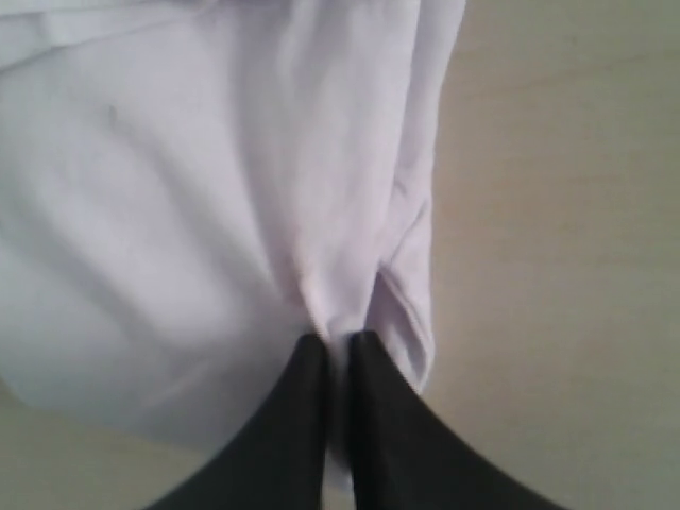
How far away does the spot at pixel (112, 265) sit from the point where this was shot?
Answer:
Maybe 0.140 m.
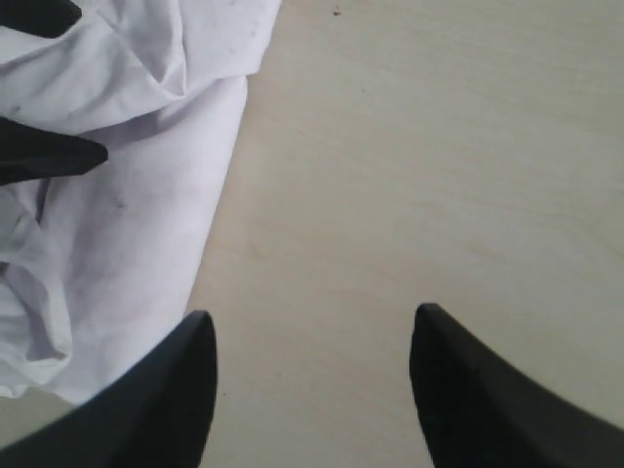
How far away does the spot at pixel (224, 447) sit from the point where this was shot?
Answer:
Maybe 0.100 m.
